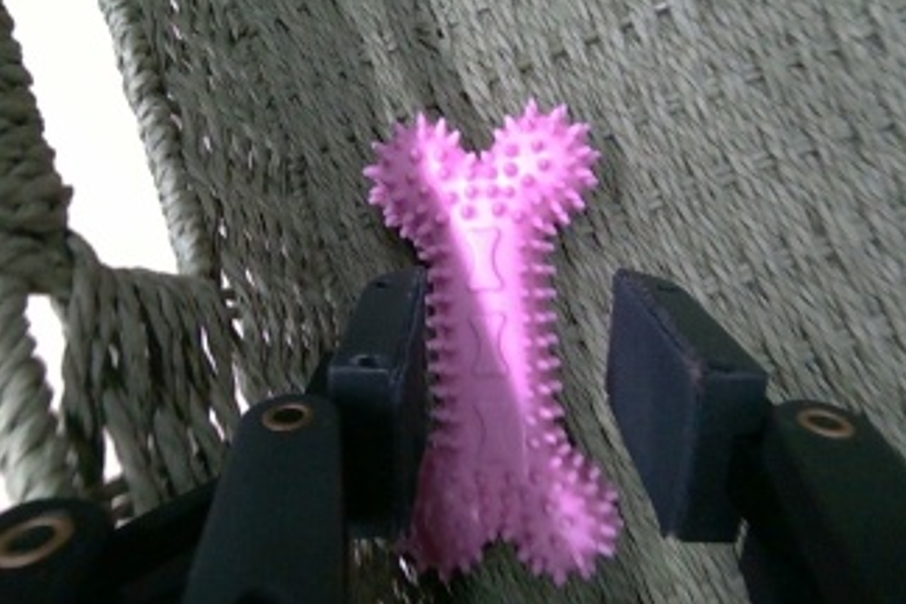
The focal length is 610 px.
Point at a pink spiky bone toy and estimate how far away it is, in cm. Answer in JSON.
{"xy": [496, 356], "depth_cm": 13.9}
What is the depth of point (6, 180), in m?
0.074
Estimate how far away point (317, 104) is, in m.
0.184
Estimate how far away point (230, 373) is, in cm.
9.2
